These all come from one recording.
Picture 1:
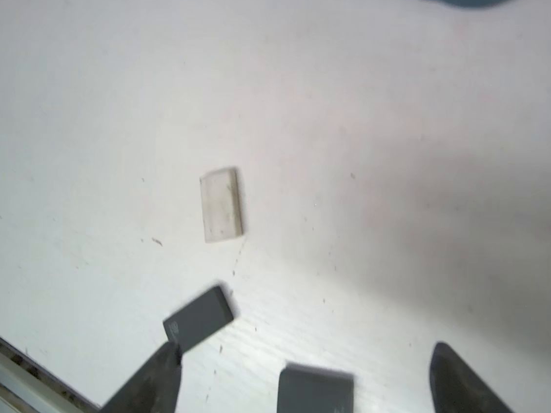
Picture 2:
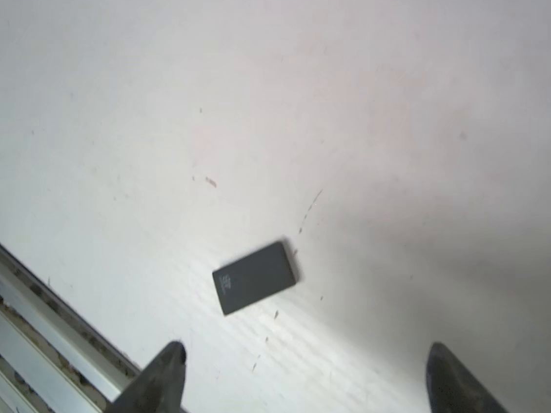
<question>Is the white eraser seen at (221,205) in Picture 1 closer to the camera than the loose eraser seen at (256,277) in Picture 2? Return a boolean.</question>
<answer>False</answer>
